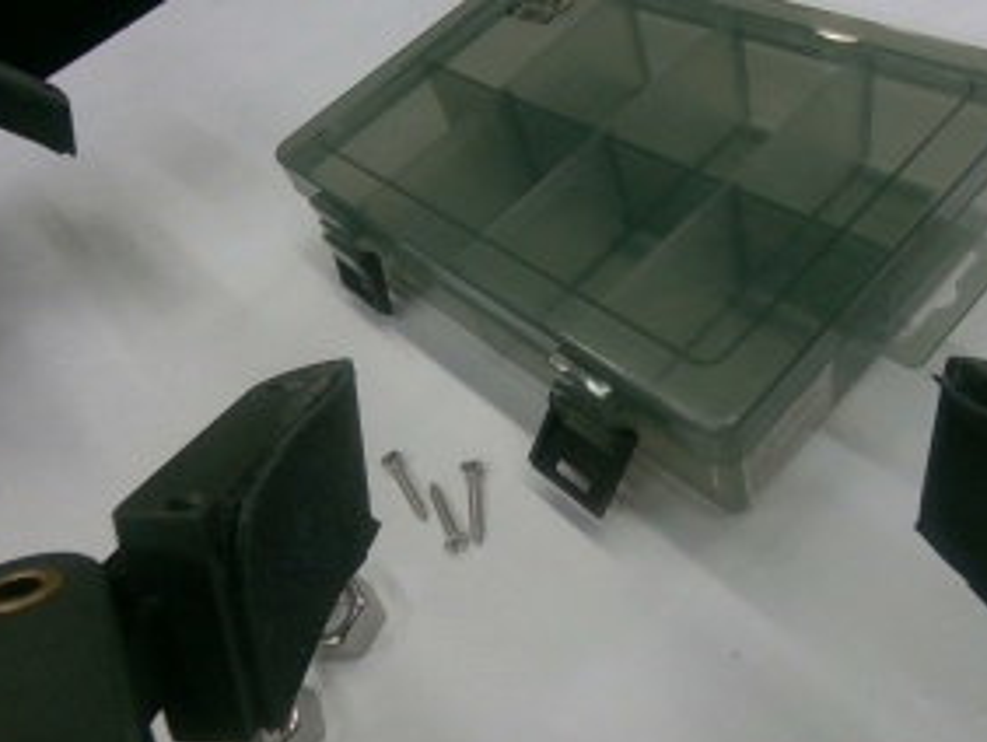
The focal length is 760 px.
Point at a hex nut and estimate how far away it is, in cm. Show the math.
Pixel: (358, 621)
Opposite edges: (337, 660), (373, 588)
Size in the image = √((373 − 337)² + (660 − 588)²) = 80 px
Real size ≈ 2.0 cm
Distance from the camera = focal length × real size ÷ size in the image = 760 × 2.0 ÷ 80 = 19.0 cm
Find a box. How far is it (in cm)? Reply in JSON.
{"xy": [677, 183], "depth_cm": 22.0}
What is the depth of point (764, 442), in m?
0.176
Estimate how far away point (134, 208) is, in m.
0.356
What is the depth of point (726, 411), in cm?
16.1
